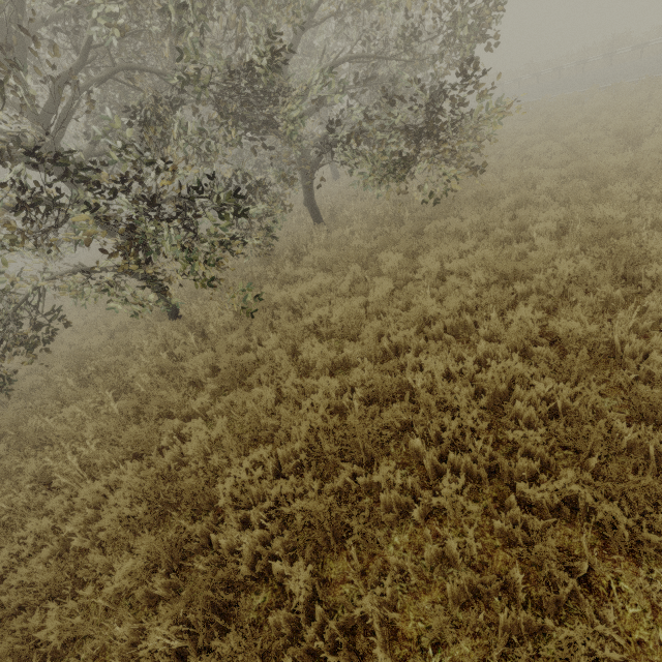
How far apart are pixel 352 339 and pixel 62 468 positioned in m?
5.27

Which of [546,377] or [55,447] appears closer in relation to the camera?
[546,377]

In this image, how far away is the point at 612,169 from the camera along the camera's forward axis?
8.50m

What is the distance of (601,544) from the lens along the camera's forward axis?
292cm

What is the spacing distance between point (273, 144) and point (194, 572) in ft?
47.8

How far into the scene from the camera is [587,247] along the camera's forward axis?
6.16 metres

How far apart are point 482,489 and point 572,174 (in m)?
9.82

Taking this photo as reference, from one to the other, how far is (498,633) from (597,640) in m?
0.69

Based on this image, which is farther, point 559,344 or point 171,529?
point 559,344

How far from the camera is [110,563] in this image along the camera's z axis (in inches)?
161

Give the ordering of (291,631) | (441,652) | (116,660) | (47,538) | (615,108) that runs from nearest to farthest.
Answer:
(441,652)
(291,631)
(116,660)
(47,538)
(615,108)

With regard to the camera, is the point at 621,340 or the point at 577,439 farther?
the point at 621,340

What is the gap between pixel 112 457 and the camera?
5559mm

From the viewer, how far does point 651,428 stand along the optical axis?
345 cm

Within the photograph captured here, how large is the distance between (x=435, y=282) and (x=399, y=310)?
4.61 ft

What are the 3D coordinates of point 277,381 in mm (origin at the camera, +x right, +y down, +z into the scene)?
(-937, 882, 5820)

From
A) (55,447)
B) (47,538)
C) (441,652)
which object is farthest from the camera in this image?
(55,447)

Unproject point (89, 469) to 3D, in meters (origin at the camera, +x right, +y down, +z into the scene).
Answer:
(-4.08, 2.33, 5.59)

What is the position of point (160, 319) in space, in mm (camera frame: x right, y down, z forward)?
(-5534, -387, 10766)

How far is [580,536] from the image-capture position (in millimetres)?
2748

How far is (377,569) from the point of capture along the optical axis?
307 cm

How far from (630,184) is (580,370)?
7058 millimetres

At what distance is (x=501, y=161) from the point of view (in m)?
11.6
